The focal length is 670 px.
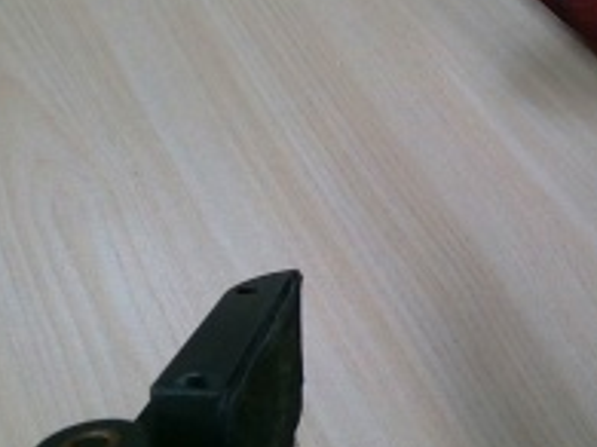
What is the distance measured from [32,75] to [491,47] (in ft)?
0.483

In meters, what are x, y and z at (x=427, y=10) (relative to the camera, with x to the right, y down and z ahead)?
(0.038, -0.063, 0.197)

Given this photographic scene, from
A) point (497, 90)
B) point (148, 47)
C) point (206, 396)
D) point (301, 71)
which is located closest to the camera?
point (206, 396)

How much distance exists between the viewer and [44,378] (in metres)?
0.195

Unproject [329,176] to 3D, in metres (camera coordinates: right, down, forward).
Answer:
(0.009, -0.013, 0.189)

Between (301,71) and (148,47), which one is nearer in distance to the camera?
(301,71)

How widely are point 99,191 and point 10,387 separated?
0.199 ft

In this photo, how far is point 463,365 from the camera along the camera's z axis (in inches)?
6.25

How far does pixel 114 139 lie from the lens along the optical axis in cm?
21.6

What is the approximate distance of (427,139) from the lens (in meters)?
0.183

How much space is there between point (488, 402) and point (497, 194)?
0.178ft

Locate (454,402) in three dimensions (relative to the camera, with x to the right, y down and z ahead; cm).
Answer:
(3.8, 4.4, 15.7)

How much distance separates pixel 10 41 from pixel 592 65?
7.37 inches

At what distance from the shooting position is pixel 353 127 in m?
0.191

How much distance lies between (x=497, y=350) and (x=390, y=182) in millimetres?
54

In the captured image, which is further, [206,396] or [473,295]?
[473,295]

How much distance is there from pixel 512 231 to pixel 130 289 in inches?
4.22

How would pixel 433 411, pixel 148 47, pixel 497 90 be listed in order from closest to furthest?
1. pixel 433 411
2. pixel 497 90
3. pixel 148 47

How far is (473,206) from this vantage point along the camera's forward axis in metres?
0.172

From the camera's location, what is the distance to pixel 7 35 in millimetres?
244

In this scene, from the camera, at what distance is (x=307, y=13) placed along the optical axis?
209 mm

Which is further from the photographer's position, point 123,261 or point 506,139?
point 123,261

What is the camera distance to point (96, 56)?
22.9 cm
